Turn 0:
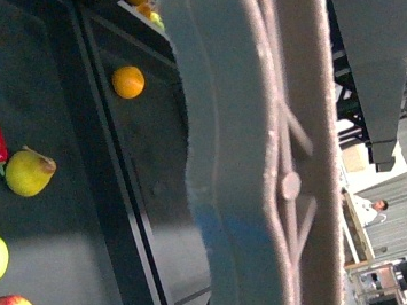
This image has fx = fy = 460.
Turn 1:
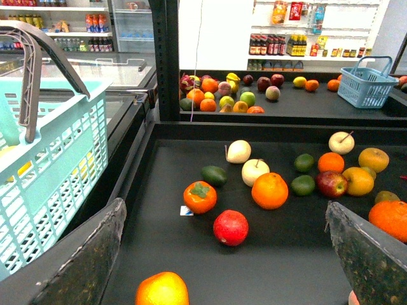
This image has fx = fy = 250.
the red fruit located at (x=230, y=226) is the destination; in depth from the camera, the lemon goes closer
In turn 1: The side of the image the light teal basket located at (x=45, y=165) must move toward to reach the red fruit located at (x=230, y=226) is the right.
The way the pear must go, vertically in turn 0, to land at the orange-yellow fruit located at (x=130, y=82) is up.
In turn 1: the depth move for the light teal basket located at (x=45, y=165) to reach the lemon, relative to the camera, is farther
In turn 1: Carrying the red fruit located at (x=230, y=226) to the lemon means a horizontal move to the right in the frame.
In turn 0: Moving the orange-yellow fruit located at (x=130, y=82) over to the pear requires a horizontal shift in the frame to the left.
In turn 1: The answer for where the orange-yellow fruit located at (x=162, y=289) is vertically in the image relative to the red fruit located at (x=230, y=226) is down.
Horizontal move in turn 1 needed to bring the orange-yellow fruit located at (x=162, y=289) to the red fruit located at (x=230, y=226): right.
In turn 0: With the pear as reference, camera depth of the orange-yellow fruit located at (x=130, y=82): farther.
